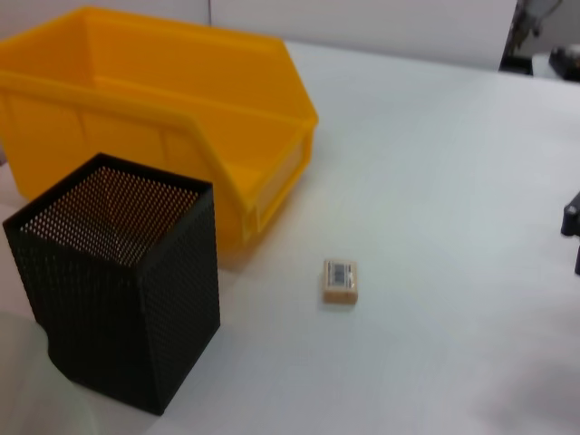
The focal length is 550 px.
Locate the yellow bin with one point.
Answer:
(163, 100)

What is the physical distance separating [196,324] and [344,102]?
382 millimetres

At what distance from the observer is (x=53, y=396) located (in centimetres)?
25.6

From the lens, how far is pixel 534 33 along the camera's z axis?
180.3 cm

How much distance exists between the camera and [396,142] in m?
0.550

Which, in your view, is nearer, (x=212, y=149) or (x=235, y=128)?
(x=212, y=149)

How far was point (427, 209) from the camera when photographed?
0.459 metres

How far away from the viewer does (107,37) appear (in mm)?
471

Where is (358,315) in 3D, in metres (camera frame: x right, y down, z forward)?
(0.049, 0.063, 0.362)

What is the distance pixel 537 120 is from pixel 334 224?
0.973 feet

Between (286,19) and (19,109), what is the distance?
1.575 ft

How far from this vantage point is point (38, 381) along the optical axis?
0.265m

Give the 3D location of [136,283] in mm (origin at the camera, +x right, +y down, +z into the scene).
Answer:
(-63, 27, 237)

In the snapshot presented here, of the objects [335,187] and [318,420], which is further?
[335,187]

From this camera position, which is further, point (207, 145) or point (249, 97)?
point (249, 97)

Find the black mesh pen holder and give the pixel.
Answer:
(118, 281)

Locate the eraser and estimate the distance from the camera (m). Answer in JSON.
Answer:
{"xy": [339, 280], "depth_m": 0.371}

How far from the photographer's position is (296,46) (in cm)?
75.6

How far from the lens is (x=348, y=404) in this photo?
12.17 inches

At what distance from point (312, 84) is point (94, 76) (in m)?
0.262
